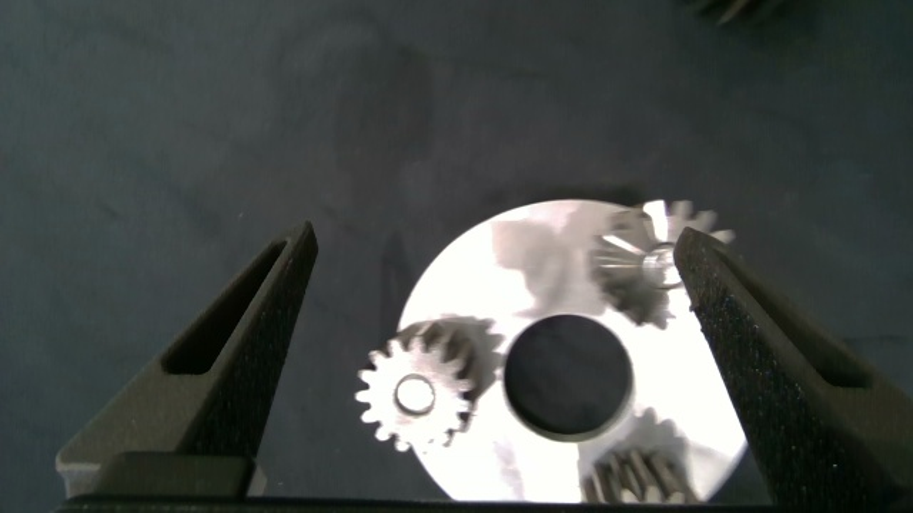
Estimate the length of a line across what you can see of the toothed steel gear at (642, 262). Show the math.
Real size ≈ 4.1 cm
Edges: (621, 309), (667, 208)
Size in the image = √((667 - 621)² + (309 - 208)²) = 111 px
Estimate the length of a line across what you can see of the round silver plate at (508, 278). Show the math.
Real size ≈ 10.8 cm
Edges: (546, 203), (586, 477)
Size in the image = √((586 - 546)² + (477 - 203)²) = 277 px
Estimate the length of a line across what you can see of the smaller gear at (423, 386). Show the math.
Real size ≈ 3.7 cm
Edges: (368, 386), (474, 386)
Size in the image = 474 - 368 = 106 px
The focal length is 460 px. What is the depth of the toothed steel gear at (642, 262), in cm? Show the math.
Distance from the camera = focal length × real size / size in the image = 460 × 4.1 / 111 = 17.0 cm
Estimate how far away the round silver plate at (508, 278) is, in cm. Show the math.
Distance from the camera = focal length × real size / size in the image = 460 × 10.8 / 277 = 17.9 cm
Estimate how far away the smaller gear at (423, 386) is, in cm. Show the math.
Distance from the camera = focal length × real size / size in the image = 460 × 3.7 / 106 = 16.1 cm
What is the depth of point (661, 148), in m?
0.176
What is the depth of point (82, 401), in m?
0.220
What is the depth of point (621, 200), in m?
0.179
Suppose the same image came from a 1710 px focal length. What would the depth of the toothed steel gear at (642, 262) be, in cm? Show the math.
Distance from the camera = focal length × real size / size in the image = 1710 × 4.1 / 111 = 63.2 cm
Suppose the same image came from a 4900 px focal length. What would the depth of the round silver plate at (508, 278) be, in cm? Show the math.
Distance from the camera = focal length × real size / size in the image = 4900 × 10.8 / 277 = 191.0 cm
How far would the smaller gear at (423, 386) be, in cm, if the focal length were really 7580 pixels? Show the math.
Distance from the camera = focal length × real size / size in the image = 7580 × 3.7 / 106 = 264.6 cm
